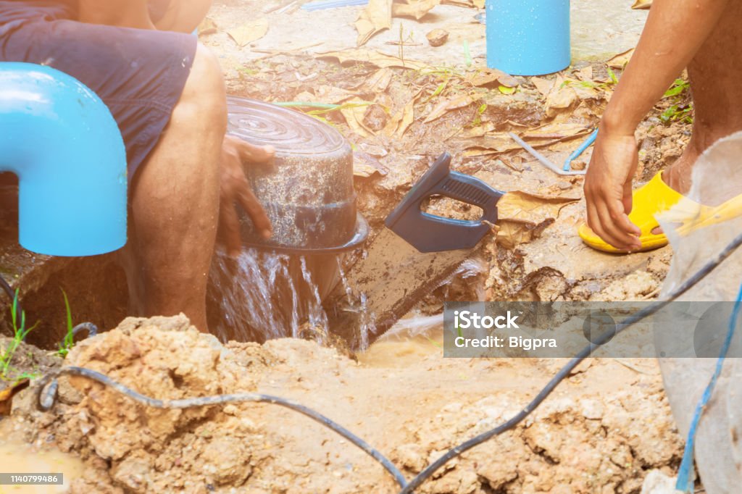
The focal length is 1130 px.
**Question:** Length of the straight line joining the hand saw at [410, 255] and the yellow sandal at [647, 213]? Reply in plain English.
**Answer:** Going straight from the hand saw at [410, 255] to the yellow sandal at [647, 213] covers 0.4 m.

**Question:** The yellow sandal at [647, 213] or the hand saw at [410, 255]: which one is farther away from the camera? Reply in plain English.
**Answer:** Ranking the yellow sandal at [647, 213] and the hand saw at [410, 255] by depth, the farther comes out as the hand saw.

**Question:** Check whether the width of the yellow sandal at [647, 213] is under 0.17 m. (Y/N)
**Answer:** Y.

**Question:** Would the hand saw at [410, 255] go between two walls 0.2 m apart? (Y/N)
**Answer:** Y.

